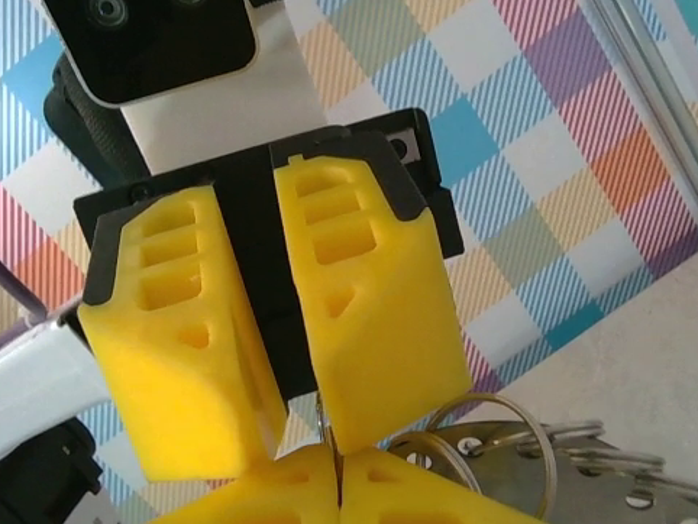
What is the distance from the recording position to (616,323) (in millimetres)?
729

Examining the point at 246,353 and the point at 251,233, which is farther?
the point at 251,233

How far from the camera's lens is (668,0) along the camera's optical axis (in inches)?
24.90

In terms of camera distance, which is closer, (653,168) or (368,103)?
(368,103)

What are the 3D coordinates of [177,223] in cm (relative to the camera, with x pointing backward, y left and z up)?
(-11.6, 3.5, 0.8)

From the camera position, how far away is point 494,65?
28.04 inches

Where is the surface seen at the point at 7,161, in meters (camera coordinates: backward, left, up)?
(-0.674, 0.415, 0.123)

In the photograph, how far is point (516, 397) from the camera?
28.96 inches

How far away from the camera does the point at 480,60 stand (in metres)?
0.71

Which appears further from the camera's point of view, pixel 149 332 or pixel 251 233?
pixel 251 233

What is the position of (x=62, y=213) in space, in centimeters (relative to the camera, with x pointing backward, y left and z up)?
(-69.8, 35.8, 6.1)

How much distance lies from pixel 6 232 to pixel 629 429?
756 millimetres

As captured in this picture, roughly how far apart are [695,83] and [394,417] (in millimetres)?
763

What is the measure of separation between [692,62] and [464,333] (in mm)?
431

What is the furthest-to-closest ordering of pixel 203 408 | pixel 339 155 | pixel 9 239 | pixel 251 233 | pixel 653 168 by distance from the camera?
pixel 653 168 > pixel 9 239 > pixel 251 233 > pixel 339 155 > pixel 203 408

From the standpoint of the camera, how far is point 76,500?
0.41 meters

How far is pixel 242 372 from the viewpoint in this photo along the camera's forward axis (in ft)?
0.26

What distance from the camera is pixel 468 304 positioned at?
0.80m

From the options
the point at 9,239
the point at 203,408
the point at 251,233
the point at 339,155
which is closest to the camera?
the point at 203,408

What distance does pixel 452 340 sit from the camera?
0.09 m

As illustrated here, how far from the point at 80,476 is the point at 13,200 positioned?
41.7 cm

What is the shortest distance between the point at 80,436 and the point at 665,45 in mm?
750

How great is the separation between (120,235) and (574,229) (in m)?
0.76
